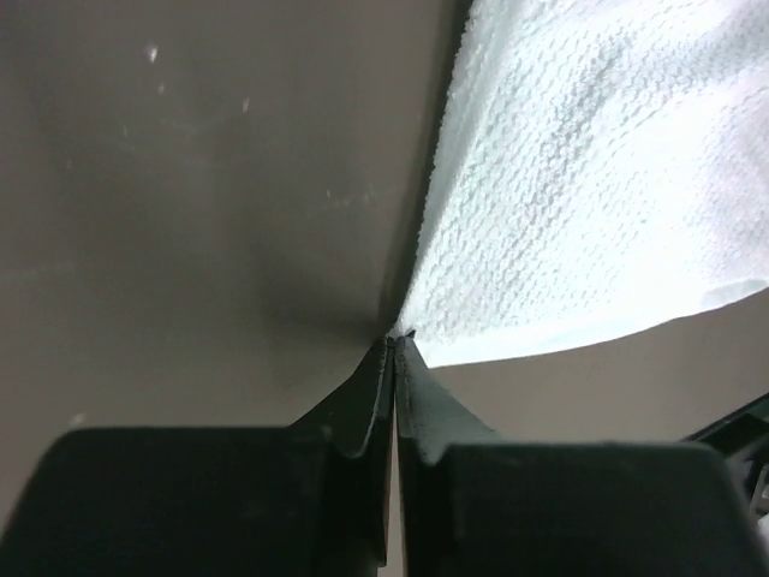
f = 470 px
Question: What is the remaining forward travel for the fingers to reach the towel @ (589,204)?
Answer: Approximately 5.1 cm.

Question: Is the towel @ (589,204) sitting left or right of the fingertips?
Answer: Right, judging by the image.

